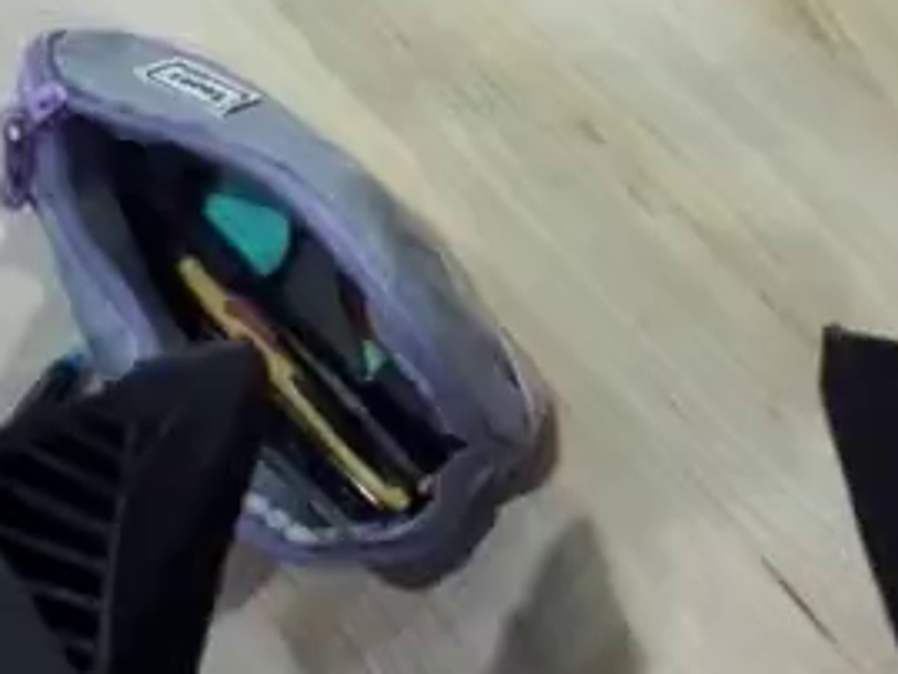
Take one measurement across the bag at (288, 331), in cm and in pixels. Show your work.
True size ≈ 21.4 cm
Edge pixels: (30, 47), (478, 541)
Size in the image = √((478 − 30)² + (541 − 47)²) = 667 px
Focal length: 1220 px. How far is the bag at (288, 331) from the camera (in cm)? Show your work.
Distance from the camera = focal length × true size ÷ size in the image = 1220 × 21.4 ÷ 667 = 39.1 cm
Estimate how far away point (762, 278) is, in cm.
41.1
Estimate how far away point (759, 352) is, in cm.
40.3
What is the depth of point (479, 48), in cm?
46.0
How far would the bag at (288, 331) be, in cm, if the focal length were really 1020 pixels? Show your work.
Distance from the camera = focal length × true size ÷ size in the image = 1020 × 21.4 ÷ 667 = 32.7 cm
